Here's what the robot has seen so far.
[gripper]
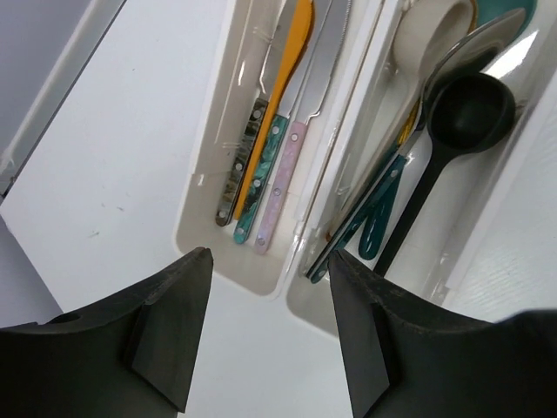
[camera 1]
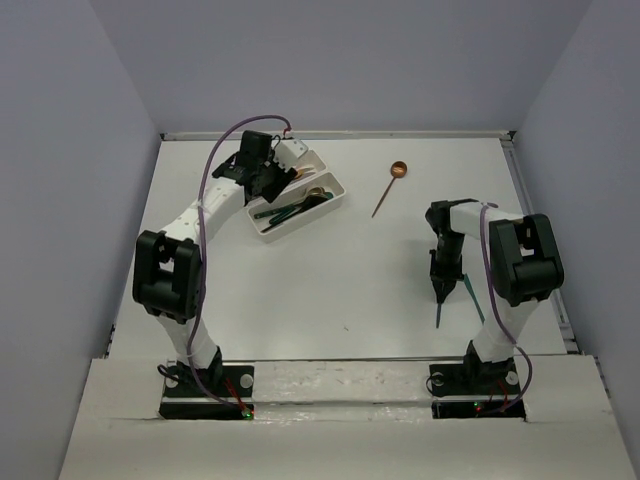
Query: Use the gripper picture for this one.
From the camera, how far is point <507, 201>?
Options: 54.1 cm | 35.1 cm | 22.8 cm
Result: 22.8 cm
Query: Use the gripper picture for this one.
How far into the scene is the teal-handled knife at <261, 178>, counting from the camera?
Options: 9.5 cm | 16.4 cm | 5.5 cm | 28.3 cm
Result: 28.3 cm
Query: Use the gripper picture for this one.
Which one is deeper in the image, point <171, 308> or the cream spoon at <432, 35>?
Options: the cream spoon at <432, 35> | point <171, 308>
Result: the cream spoon at <432, 35>
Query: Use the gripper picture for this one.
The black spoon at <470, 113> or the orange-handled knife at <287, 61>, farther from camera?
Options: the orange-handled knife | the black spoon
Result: the orange-handled knife
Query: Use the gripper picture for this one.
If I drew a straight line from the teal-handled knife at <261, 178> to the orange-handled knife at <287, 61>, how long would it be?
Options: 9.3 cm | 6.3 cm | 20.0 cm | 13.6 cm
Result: 9.3 cm
